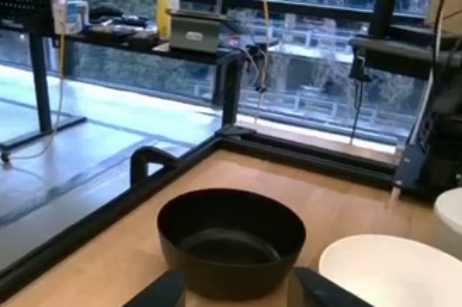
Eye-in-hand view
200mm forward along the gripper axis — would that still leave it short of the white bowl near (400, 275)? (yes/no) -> yes
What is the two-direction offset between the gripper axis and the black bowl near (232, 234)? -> You'd move 31mm right and 161mm down.
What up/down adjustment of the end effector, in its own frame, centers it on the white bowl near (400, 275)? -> Shift 167mm down.
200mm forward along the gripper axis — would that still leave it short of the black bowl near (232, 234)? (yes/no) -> yes
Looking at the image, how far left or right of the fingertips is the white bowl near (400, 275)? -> Something like 200mm right.
